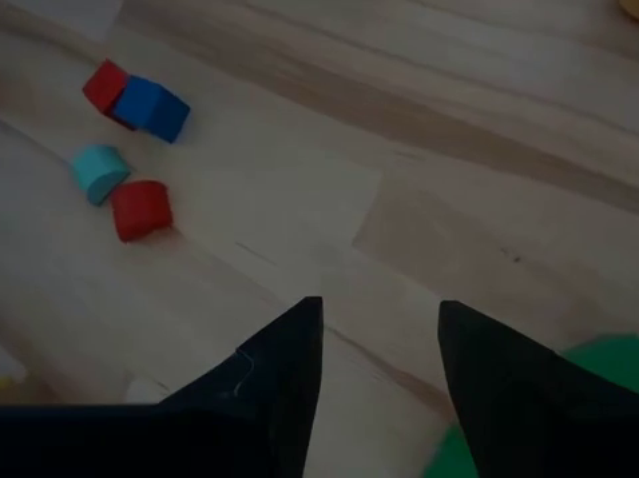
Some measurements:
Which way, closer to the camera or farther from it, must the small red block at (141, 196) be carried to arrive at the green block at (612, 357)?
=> closer
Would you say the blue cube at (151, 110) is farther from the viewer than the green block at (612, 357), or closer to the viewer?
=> farther
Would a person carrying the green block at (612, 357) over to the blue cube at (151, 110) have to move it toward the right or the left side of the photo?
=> left
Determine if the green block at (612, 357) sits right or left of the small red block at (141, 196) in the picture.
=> right
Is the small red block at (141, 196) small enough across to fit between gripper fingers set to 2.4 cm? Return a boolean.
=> False
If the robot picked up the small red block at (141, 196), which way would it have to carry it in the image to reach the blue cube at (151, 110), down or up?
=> up
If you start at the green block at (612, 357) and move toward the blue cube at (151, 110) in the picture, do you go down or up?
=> up
